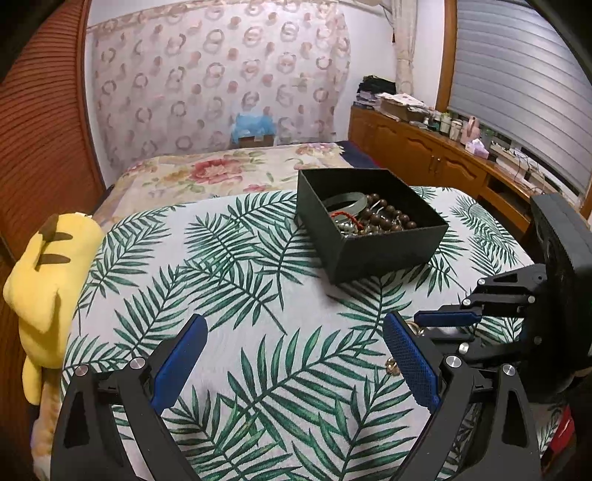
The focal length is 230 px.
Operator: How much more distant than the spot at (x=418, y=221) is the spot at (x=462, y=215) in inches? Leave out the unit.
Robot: 3.4
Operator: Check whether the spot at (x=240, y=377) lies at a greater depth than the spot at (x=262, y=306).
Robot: No
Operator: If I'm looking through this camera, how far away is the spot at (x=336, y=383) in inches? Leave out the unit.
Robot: 5.5
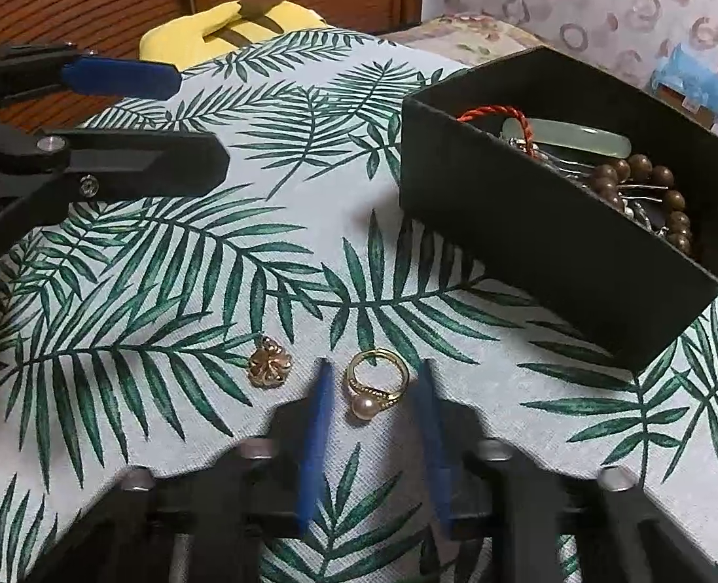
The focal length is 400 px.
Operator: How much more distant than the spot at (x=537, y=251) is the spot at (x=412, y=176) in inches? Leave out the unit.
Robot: 1.1
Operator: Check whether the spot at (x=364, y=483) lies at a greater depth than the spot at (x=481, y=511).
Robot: Yes
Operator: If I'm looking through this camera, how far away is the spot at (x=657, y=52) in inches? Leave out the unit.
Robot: 47.7
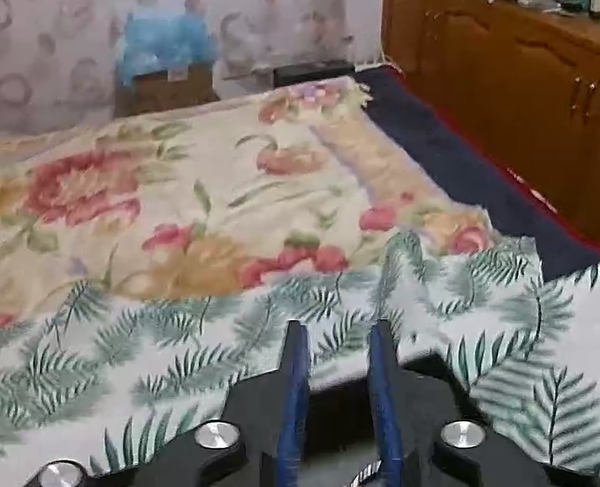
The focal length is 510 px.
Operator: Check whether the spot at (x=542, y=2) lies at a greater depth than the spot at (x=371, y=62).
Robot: No
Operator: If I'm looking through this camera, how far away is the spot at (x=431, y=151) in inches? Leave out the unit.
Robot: 44.5
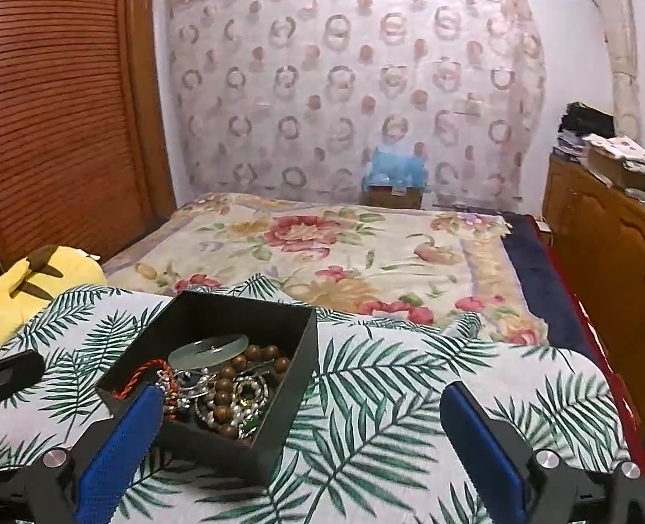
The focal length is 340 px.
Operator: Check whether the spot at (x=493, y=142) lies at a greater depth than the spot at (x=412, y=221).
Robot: Yes
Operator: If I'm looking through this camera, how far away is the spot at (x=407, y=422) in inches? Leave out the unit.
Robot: 8.9
